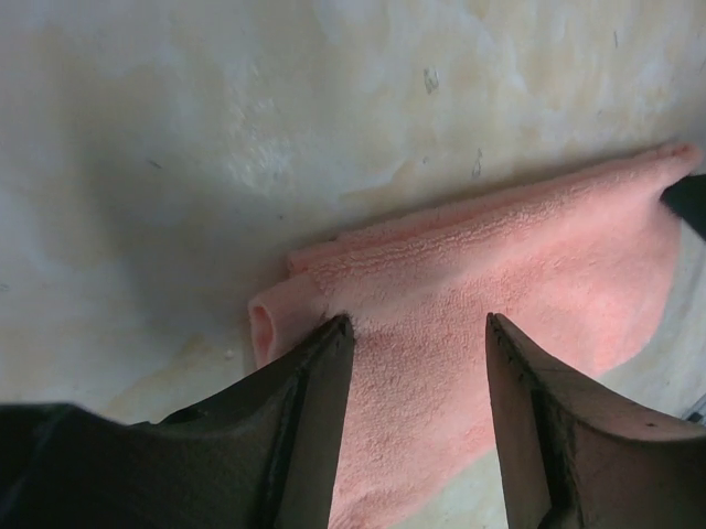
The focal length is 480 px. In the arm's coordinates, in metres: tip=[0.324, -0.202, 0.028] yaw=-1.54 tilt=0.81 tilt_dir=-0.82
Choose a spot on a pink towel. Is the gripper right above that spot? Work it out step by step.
Pink towel: pixel (549, 252)
Going straight down, the gripper lands at: (401, 317)
Gap right in the image ~ 0.079 m
Gap up in the image ~ 0.005 m
Image right, in the arm's axes = (cos(yaw), sin(yaw)) = (cos(-1.54), sin(-1.54)) = (0.031, -1.000)
Image up, in the arm's axes = (-sin(yaw), cos(yaw)) = (1.000, 0.031)
Move = gap right * image right + gap up * image up = 0.079 * (0.031, -1.000) + 0.005 * (1.000, 0.031) = (0.007, -0.079) m
Goal = tip + move = (0.324, -0.202) + (0.007, -0.079) = (0.331, -0.281) m
Length of the move = sqrt(0.007**2 + (-0.079)**2) = 0.079 m
Lined up (within 0.02 m)? 0.079 >= 0.02, so no
